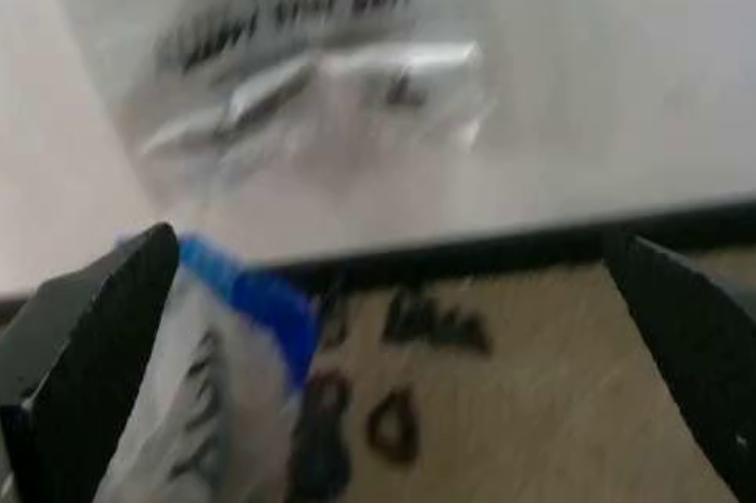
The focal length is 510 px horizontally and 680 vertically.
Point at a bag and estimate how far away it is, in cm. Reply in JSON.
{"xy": [271, 5], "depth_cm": 44.4}
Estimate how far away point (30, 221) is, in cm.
68.0
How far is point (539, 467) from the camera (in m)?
0.474
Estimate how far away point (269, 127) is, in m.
0.488
